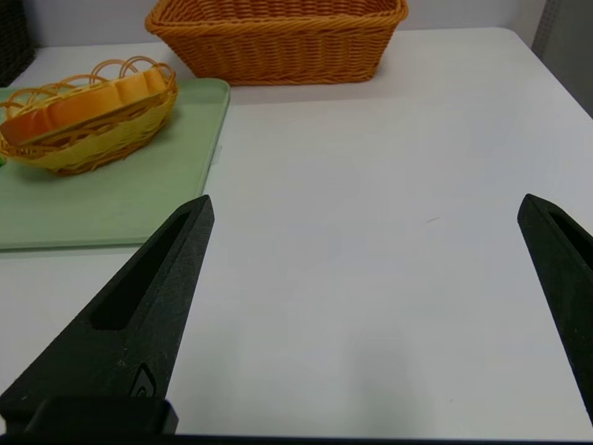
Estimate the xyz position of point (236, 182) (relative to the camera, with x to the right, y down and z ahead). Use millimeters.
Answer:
(-54, -37, 377)

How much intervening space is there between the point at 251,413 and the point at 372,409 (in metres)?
0.069

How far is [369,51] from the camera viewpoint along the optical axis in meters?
0.452

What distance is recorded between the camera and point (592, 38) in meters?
0.740

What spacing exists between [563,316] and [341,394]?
6.55 inches

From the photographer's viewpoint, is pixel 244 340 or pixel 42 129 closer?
pixel 244 340

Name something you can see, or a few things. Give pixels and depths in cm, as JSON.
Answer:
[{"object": "bowl", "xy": [79, 127], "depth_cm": 35.2}]

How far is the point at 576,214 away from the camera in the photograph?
1.013 feet

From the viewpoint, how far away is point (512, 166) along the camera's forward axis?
357mm

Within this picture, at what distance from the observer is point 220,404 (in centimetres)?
23.6

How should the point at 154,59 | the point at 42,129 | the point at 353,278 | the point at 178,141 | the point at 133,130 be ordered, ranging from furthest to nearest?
the point at 154,59
the point at 178,141
the point at 133,130
the point at 42,129
the point at 353,278

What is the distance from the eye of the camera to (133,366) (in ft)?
0.243

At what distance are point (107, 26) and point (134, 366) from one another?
2.285 feet

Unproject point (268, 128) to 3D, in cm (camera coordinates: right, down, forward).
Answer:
(-2.9, -10.1, 43.7)

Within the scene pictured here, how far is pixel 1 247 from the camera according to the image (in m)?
0.341

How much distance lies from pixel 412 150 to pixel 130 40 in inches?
19.87

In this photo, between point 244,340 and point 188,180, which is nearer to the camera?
point 244,340

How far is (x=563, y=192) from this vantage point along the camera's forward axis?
327 millimetres
